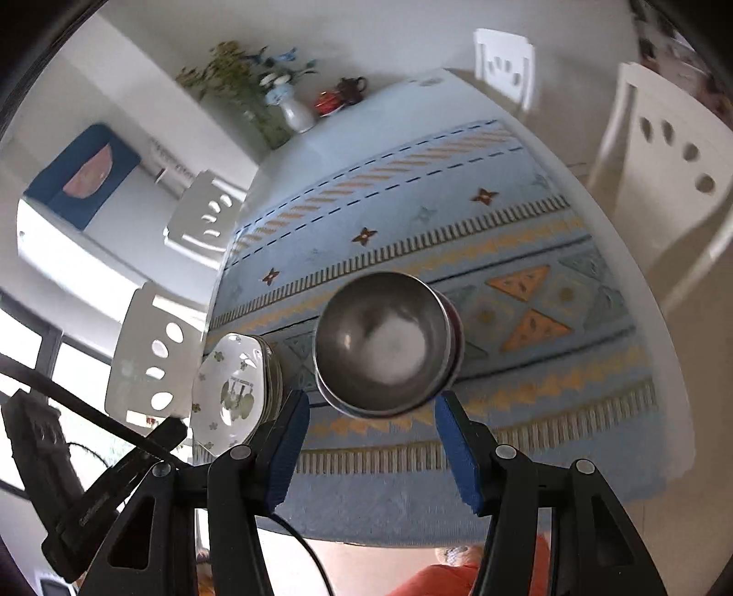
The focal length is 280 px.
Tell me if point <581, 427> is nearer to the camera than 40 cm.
yes
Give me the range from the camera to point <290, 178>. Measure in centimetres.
Roughly 68 cm.
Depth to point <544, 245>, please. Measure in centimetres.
It's roughly 29 cm from the lens.
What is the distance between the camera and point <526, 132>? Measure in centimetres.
About 38 cm from the camera.
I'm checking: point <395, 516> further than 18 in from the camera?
no
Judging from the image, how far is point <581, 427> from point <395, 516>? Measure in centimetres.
My estimate is 21 cm.
